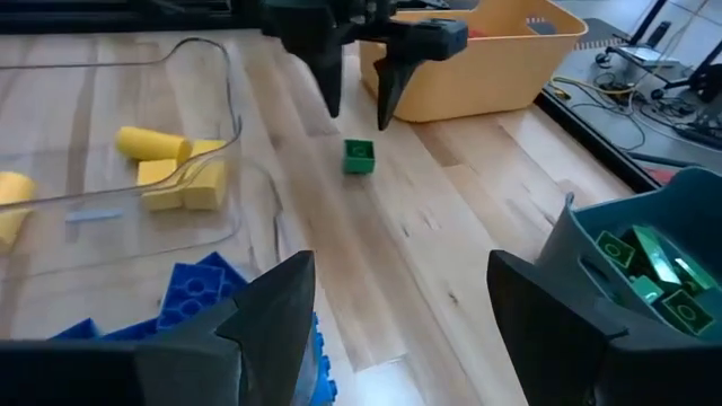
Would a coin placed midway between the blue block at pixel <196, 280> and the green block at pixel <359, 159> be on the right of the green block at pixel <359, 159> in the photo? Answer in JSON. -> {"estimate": "no"}
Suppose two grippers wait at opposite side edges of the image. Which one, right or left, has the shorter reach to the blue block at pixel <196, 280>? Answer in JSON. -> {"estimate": "left"}
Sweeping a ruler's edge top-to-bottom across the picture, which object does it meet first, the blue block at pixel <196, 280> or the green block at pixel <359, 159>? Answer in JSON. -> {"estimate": "the green block"}
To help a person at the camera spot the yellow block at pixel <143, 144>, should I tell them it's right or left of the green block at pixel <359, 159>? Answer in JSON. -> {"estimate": "left"}
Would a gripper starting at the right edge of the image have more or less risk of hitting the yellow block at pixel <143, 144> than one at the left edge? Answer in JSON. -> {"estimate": "less"}
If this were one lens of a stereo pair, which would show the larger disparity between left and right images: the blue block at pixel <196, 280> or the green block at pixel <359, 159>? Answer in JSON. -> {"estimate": "the blue block"}
